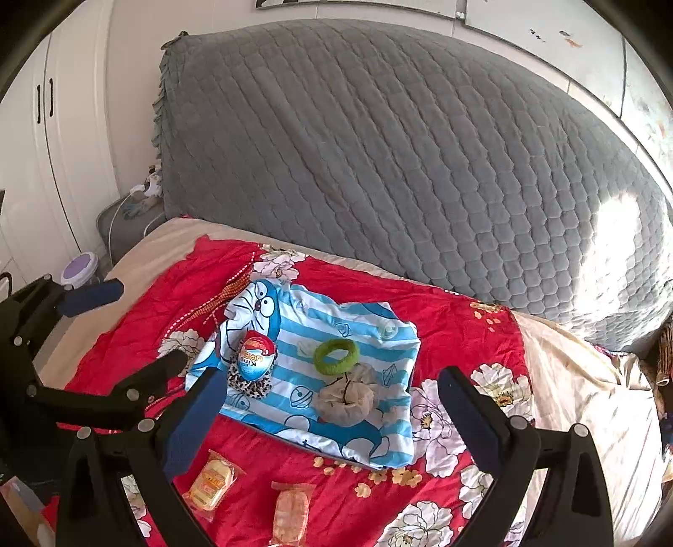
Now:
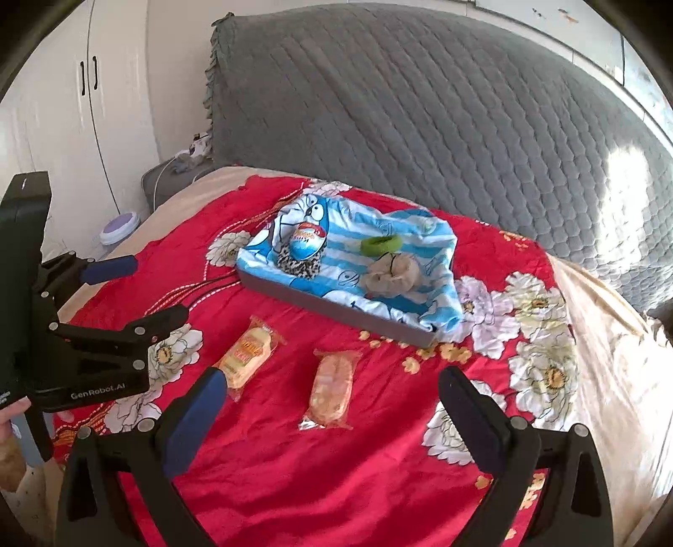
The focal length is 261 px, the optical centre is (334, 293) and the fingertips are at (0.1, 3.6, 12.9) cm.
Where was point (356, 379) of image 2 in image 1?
[312, 506]
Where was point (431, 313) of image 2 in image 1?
[383, 454]
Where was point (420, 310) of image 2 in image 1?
[374, 438]
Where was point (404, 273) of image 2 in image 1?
[358, 401]
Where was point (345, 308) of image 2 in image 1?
[297, 445]
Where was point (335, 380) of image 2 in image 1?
[292, 515]
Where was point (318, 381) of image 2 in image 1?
[277, 515]
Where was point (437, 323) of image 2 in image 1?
[388, 466]
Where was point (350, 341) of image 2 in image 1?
[305, 469]
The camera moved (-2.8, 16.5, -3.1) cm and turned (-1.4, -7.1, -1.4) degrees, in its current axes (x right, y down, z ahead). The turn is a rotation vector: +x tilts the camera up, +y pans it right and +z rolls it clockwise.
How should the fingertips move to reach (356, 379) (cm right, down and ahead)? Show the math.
Match in image 1: (312, 506)
Lens distortion: too large to triangulate
Estimated depth ≈ 28.7 cm
Right of the camera ≈ 2.6 cm
Down from the camera ≈ 9.9 cm
From the fingertips = (right, down, depth) − fingertips = (2.6, 9.9, 28.7) − (0.1, 3.6, 12.9) = (2.5, 6.3, 15.8) cm
Is that point where the fingertips would close? no
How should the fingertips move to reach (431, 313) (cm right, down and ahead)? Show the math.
Match in image 1: (383, 454)
Lens distortion: too large to triangulate
Estimated depth ≈ 29.6 cm
Right of the camera ≈ 11.7 cm
Down from the camera ≈ 2.4 cm
From the fingertips = (right, down, depth) − fingertips = (11.7, 2.4, 29.6) − (0.1, 3.6, 12.9) = (11.6, -1.2, 16.7) cm
Is that point where the fingertips would close? no
